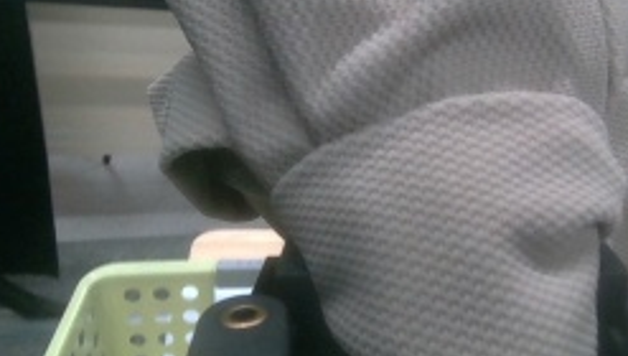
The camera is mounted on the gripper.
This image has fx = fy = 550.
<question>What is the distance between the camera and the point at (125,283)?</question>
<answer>297 mm from the camera.</answer>
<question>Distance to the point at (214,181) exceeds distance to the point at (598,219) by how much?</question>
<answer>Roughly 30 mm farther from the camera.</answer>
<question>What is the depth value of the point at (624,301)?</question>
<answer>The camera is 72 mm from the point at (624,301).</answer>
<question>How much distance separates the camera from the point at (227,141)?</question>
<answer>Around 85 mm.</answer>
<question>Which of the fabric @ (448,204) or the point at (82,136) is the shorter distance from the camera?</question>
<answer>Going with the fabric @ (448,204).</answer>
